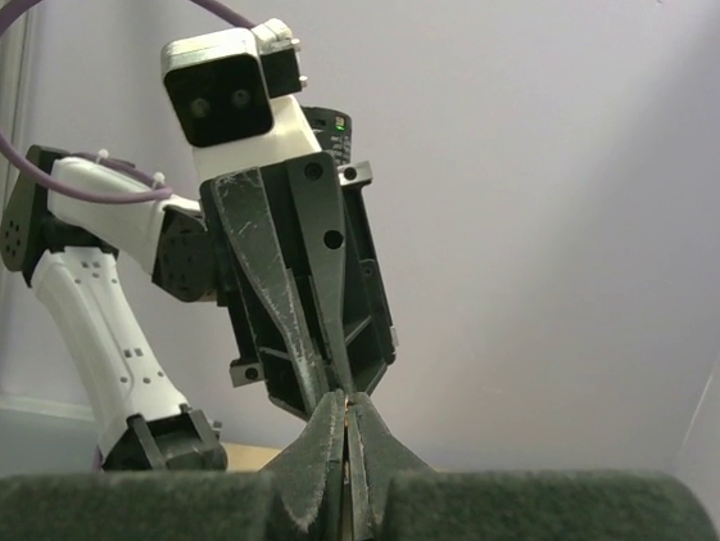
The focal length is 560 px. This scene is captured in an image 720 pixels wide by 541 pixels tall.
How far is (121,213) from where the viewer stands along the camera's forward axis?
42.7 cm

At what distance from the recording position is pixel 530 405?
0.84m

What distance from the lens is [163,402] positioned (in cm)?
45.7

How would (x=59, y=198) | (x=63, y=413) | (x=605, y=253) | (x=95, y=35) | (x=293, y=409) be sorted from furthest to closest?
(x=605, y=253), (x=63, y=413), (x=95, y=35), (x=59, y=198), (x=293, y=409)

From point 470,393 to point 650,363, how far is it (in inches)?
11.55

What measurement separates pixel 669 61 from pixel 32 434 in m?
0.94

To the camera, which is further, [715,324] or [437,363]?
[715,324]

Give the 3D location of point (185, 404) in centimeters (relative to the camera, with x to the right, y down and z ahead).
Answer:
(-14.6, 11.2, 46.0)

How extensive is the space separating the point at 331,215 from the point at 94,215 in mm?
299

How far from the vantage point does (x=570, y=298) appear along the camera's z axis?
2.680 feet

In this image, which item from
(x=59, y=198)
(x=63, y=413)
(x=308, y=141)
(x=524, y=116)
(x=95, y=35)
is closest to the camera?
(x=308, y=141)

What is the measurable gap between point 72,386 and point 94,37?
1.409 ft

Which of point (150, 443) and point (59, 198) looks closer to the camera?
point (150, 443)

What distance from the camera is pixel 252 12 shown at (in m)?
0.68

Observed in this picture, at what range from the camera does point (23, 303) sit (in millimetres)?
682

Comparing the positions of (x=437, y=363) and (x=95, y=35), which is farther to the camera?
(x=437, y=363)

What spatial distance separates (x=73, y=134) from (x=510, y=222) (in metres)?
0.57

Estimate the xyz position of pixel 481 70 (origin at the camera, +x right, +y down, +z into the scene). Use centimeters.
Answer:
(15.8, -26.0, 73.1)

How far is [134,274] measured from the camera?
70.4 cm

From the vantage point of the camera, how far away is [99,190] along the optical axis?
1.466ft

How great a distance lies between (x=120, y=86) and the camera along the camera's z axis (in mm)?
662

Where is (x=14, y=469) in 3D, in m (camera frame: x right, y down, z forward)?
(-0.360, 0.207, 0.564)

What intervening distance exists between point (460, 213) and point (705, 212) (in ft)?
1.24
